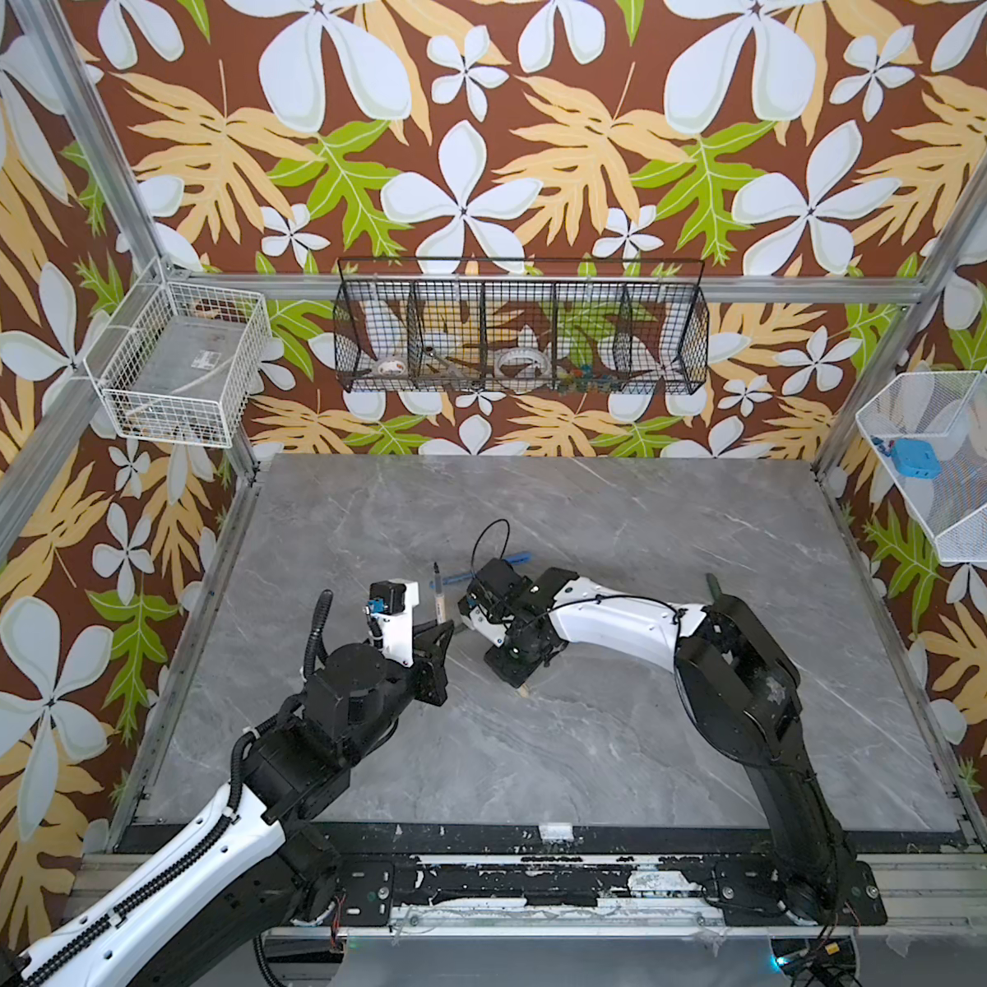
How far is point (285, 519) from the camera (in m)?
1.147
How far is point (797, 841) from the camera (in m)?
0.622
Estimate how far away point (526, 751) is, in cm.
87.1
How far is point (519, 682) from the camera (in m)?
0.839
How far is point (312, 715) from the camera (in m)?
0.559
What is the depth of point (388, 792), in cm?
83.8
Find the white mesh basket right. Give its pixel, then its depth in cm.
(947, 439), 90.3 cm
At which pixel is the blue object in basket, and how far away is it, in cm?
(916, 458), 86.9 cm
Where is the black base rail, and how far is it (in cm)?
(389, 875), 76.6 cm
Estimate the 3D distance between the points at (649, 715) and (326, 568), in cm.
59.9
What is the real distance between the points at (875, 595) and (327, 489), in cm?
104.8
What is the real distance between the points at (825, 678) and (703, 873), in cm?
36.3
